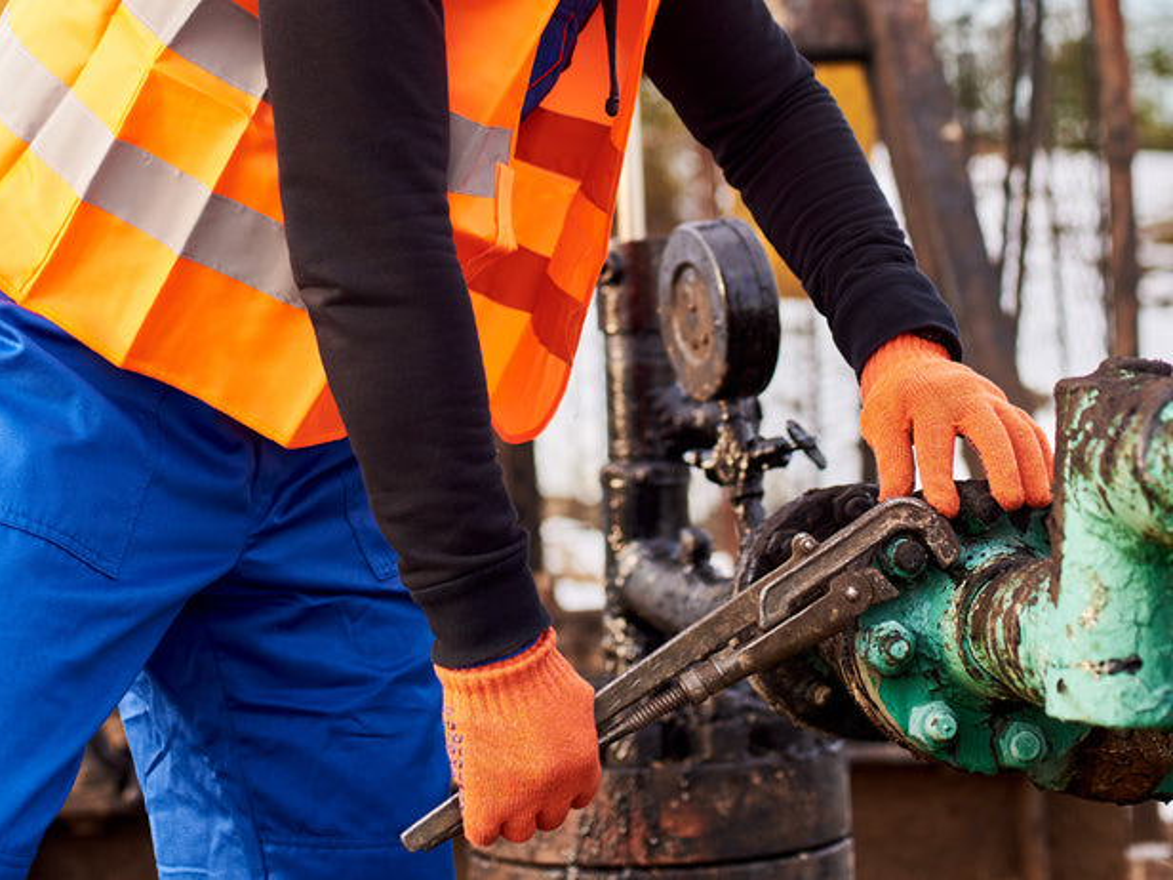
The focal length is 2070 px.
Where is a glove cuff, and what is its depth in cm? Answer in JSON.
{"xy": [507, 675], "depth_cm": 143.8}
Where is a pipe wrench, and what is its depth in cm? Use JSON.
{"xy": [753, 631], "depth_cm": 161.4}
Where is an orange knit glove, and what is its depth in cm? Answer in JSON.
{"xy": [520, 743], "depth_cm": 145.1}
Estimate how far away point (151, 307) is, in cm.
151.8
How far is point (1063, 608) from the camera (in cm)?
131.4
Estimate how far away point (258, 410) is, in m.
1.570
